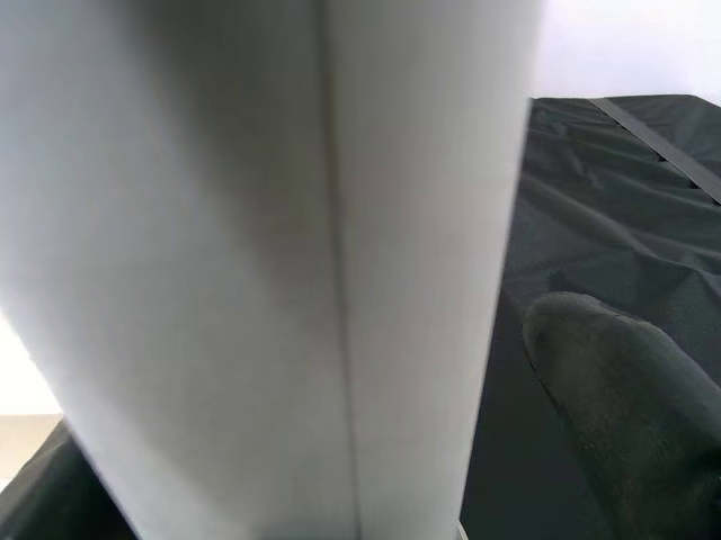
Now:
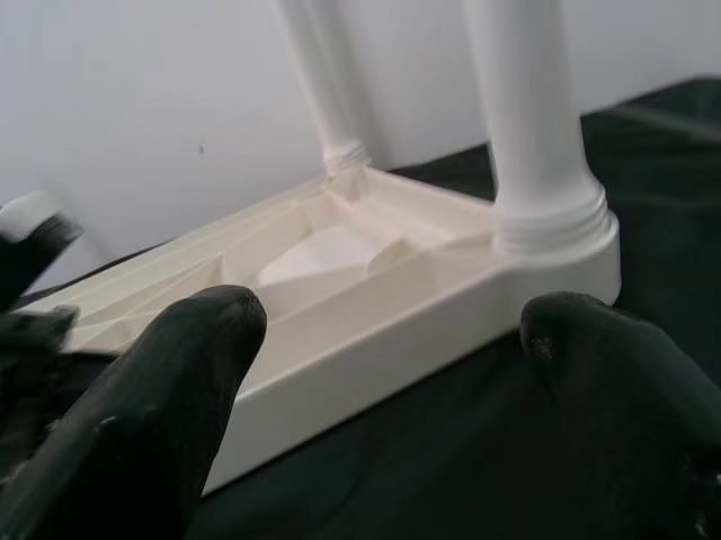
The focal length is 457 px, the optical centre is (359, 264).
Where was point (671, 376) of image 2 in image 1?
on the gripper
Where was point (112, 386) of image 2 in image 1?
on the gripper
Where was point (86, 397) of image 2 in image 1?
on the gripper
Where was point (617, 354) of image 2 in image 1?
on the gripper
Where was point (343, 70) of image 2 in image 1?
out of view
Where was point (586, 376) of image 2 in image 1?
on the gripper
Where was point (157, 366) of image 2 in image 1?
on the gripper
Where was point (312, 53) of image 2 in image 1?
out of view
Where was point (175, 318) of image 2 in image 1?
on the gripper
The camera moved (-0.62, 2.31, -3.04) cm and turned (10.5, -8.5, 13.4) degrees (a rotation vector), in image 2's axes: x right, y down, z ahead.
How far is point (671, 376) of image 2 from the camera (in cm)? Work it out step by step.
Match in image 1: it moves with the camera, so can't triangulate
Depth by eye ≈ 6.4 cm
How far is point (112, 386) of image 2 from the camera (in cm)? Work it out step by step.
Match in image 1: it moves with the camera, so can't triangulate
Depth by eye ≈ 5.9 cm
